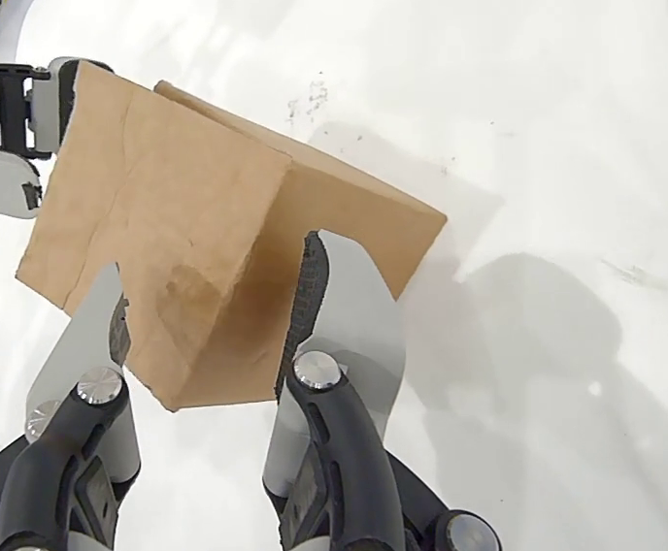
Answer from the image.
Q1. Determine the distance from the spot at [393, 52] to the spot at [204, 272]. Measure in centimetres.
A1. 13.3 centimetres

Q2. Estimate the camera's range to the spot at [564, 472]. Measure in centimetres.
A2. 15.0 centimetres

Q3. Estimate how far the spot at [272, 86] lies from the spot at [282, 191] in the physical scene. Measure in centimetres.
A3. 15.5 centimetres

Q4. What's the camera depth reading for the spot at [75, 200], in centimetres?
A4. 14.6 centimetres

Q5. Please report the distance between the lens and the spot at [204, 272]. Measure in centimetres.
A5. 12.4 centimetres

